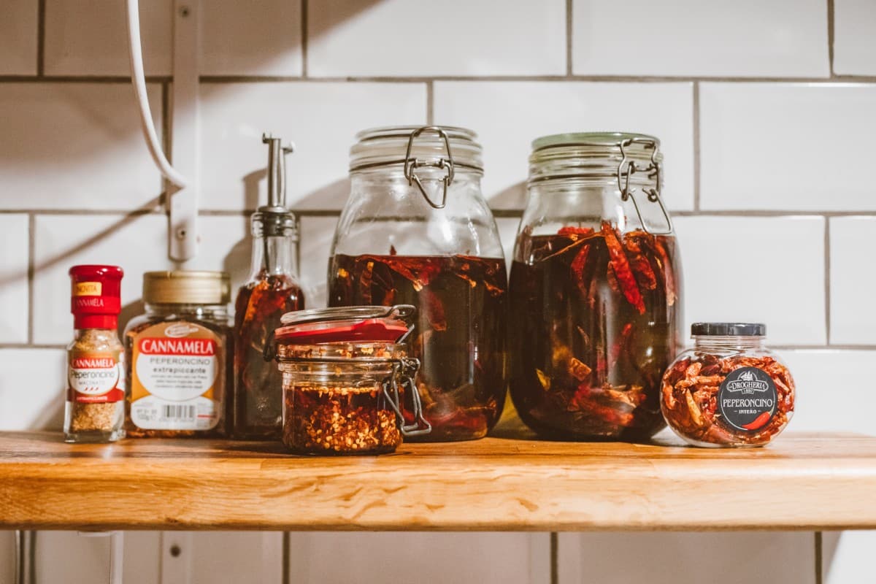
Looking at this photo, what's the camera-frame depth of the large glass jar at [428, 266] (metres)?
0.802 m
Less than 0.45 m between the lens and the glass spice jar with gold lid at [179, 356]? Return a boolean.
false
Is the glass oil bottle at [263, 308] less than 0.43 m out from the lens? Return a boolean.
false
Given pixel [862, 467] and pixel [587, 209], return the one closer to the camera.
pixel [862, 467]
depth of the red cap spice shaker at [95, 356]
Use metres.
0.794 m
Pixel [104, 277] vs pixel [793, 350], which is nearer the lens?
pixel [104, 277]
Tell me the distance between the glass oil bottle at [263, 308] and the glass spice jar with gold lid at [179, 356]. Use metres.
0.069 m
